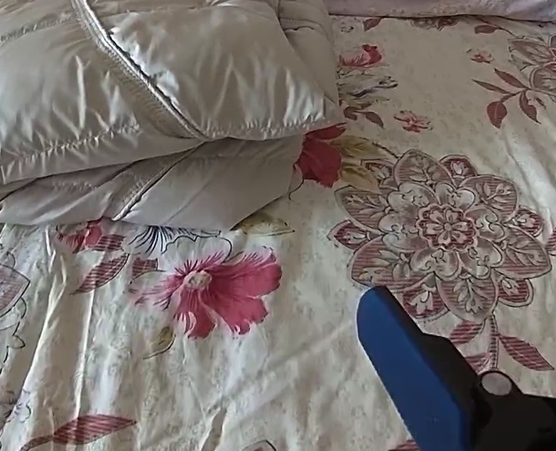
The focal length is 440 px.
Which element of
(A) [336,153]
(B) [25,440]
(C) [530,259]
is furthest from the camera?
(A) [336,153]

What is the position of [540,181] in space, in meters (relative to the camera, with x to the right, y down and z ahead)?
(0.207, -0.026, 0.296)

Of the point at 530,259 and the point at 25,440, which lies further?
the point at 530,259

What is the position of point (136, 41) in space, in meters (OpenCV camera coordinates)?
(-0.073, -0.099, 0.210)

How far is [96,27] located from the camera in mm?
217

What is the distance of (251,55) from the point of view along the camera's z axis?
222 mm

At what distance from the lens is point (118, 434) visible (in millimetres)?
198

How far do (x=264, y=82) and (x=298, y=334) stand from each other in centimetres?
13.7

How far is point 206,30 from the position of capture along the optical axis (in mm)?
218

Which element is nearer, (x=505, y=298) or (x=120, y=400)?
(x=120, y=400)

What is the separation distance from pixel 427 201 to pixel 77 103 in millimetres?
228

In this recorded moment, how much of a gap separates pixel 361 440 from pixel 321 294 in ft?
0.28

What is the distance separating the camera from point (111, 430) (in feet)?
0.65

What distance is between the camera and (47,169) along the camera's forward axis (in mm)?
217

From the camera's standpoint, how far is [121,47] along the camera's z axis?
0.688 ft

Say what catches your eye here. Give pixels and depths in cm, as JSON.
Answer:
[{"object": "flowered bed cover", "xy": [498, 204], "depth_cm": 28.5}, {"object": "pale grey puffer jacket", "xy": [128, 69], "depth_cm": 20.9}]

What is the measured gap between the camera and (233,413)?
0.21 m

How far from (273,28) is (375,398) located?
213 millimetres
